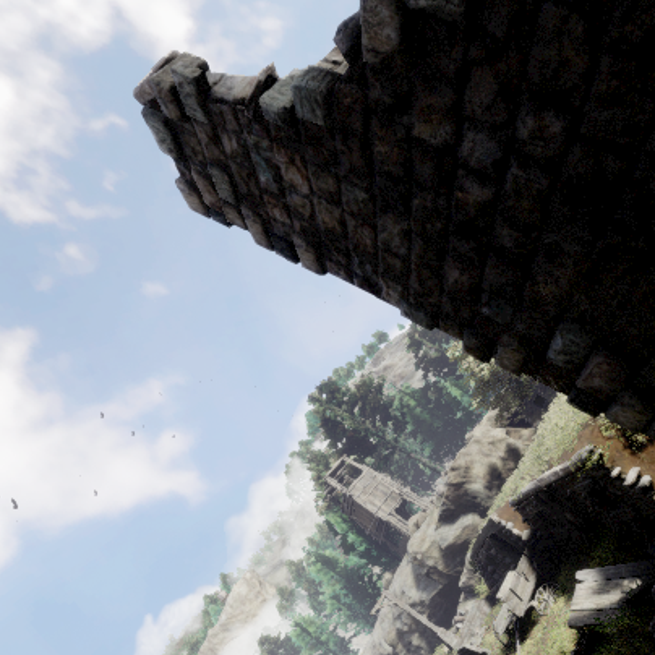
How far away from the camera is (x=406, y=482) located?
197 ft

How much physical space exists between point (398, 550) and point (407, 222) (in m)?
39.3

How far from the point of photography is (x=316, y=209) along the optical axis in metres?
6.00

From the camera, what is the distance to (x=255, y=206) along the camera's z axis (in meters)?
6.84

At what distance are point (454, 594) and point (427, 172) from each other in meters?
31.4

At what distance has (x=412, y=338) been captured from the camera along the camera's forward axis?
53.3 m

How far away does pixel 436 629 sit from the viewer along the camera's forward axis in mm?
25409

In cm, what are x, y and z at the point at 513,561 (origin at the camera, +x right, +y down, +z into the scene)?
(834, 1050, 2141)

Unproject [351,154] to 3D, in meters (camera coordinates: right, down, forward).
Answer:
(0.25, -1.54, 5.00)

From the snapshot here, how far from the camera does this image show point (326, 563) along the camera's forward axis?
5690 centimetres

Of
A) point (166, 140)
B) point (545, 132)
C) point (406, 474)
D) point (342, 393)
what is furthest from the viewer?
point (406, 474)

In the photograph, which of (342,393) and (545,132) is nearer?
(545,132)

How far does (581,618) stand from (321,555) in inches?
1961

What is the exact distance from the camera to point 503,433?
32.1 meters

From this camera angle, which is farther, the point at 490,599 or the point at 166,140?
the point at 490,599

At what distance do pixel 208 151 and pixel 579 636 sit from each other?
13.1m

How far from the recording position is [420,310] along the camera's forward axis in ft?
19.9

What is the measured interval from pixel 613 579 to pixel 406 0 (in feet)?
42.2

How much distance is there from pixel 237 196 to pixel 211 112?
45.5 inches

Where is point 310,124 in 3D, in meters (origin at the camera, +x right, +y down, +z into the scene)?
(-0.12, -1.82, 5.06)

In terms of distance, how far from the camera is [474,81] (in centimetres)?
367

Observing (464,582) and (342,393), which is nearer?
(464,582)

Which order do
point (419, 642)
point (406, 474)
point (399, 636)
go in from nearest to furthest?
1. point (419, 642)
2. point (399, 636)
3. point (406, 474)
